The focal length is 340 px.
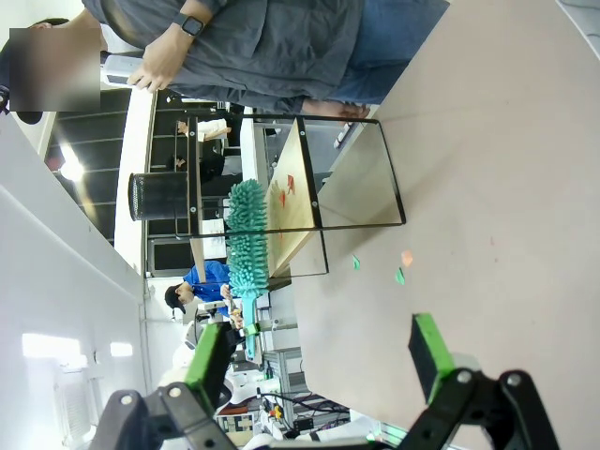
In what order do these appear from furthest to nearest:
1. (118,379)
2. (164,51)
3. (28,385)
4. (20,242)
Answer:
1. (118,379)
2. (20,242)
3. (28,385)
4. (164,51)

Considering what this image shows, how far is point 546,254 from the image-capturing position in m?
0.279

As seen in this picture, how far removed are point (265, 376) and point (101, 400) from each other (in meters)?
2.053

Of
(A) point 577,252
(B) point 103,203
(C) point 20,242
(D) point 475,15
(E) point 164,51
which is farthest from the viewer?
(B) point 103,203

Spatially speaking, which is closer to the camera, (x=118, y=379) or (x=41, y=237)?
(x=41, y=237)

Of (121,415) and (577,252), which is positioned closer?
(121,415)

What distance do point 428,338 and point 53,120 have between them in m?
5.723

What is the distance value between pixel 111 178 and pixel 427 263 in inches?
187.05

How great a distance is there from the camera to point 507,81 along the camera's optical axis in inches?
11.92

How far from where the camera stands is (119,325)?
3.994 metres

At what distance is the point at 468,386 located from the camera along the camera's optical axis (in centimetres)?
8.5

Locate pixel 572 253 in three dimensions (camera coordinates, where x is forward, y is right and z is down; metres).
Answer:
(0.247, 0.261, 0.021)

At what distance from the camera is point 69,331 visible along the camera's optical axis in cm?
260.0

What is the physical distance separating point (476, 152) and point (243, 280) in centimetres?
55.4

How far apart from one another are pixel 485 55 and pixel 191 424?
1.460ft

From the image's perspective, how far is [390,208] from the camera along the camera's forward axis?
0.583 metres

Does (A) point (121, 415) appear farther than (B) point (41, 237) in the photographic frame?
No

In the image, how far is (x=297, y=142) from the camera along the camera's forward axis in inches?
22.36

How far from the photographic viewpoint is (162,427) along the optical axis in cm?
9.0

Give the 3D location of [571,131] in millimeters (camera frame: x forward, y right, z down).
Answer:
(235, 257, -95)

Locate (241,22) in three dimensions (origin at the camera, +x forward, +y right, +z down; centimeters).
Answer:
(52.6, -10.8, -38.3)

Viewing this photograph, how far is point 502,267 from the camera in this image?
34.0cm

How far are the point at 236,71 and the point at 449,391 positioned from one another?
67.0 centimetres
